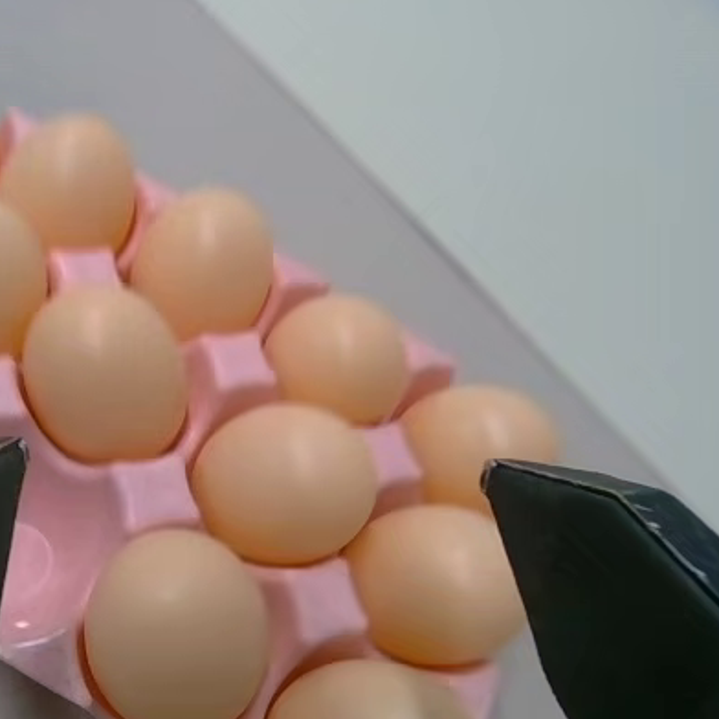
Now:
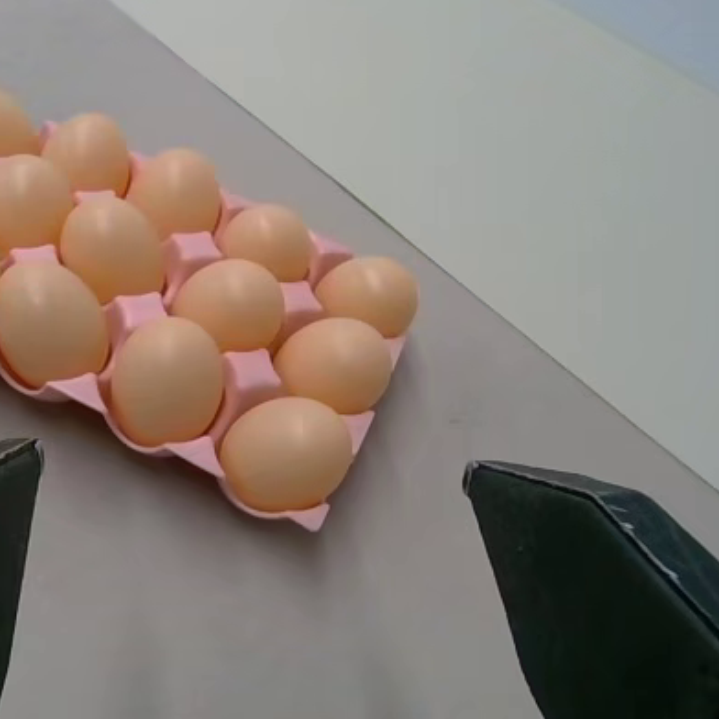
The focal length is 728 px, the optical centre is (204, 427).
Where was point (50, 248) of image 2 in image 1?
[6, 363]
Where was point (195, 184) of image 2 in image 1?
[239, 252]
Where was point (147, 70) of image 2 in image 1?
[157, 28]
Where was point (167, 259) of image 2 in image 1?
[191, 378]
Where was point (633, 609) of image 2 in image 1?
on the gripper
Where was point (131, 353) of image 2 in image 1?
[137, 603]
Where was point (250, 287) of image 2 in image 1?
[326, 457]
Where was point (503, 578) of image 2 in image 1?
on the gripper
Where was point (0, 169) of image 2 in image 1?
out of view
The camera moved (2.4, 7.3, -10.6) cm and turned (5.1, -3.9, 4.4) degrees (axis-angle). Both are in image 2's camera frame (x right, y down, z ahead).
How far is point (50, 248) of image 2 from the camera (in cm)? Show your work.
Match in image 1: (6, 363)
Lens distortion: small
With the camera's turn undone = (6, 363) rotated by (-5.1, 3.9, -4.4) degrees = (57, 442)
Parallax in y = 442 - 248 = 194 px
Pixels from centre = 442 - 427 = 15 px
Depth = (focal length * move down - pixels from centre * move ahead) / parallax = (728 * 7.3 - 15 * (-10.6)) / 194 = (5314.4 - (-159)) / 194 = 5473.4 / 194 = 28.2 cm
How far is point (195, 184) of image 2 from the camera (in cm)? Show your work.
Match in image 1: (239, 252)
Lens distortion: small
With the camera's turn undone = (239, 252) rotated by (-5.1, 3.9, -4.4) degrees = (277, 315)
Parallax in y = 315 - 184 = 131 px
Pixels from centre = 315 - 427 = -112 px
Depth = (focal length * move down - pixels from centre * move ahead) / parallax = (728 * 7.3 - (-112) * (-10.6)) / 131 = (5314.4 - 1187.2) / 131 = 4127.2 / 131 = 31.5 cm
